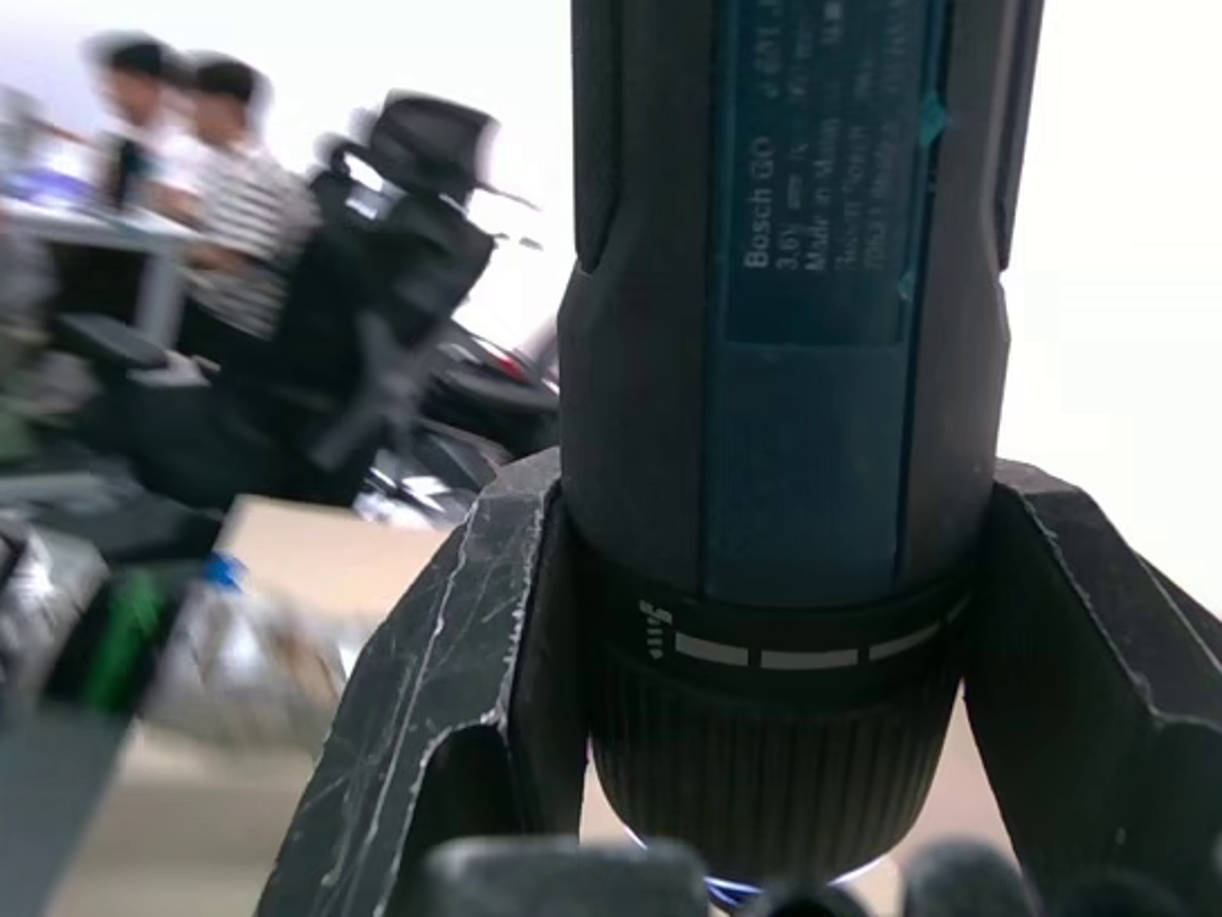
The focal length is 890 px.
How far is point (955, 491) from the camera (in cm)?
6.9
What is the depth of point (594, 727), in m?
0.086
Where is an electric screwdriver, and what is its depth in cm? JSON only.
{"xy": [807, 12], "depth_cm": 5.7}
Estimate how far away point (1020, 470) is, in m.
0.079
